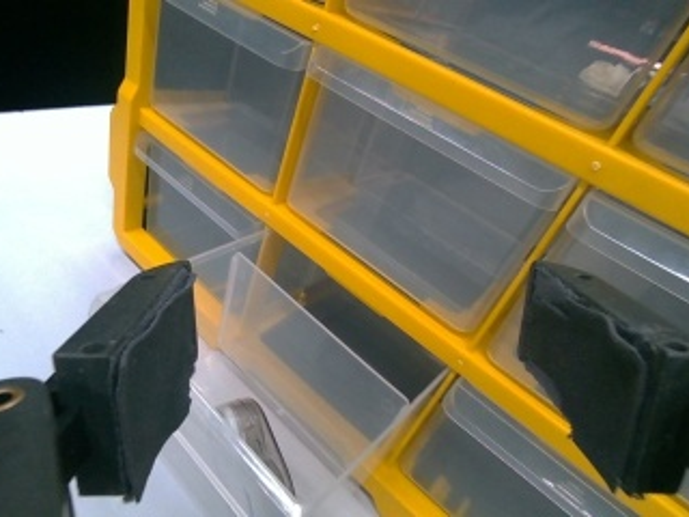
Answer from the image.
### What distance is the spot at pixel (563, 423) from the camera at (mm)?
187 millimetres

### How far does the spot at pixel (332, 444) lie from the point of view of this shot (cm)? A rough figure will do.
25 centimetres

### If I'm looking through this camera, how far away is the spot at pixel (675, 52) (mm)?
137 millimetres

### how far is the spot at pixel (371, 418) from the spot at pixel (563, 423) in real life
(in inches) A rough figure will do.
3 inches

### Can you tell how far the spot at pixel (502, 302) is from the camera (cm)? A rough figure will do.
19 centimetres

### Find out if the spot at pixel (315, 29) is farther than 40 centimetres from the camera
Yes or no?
no

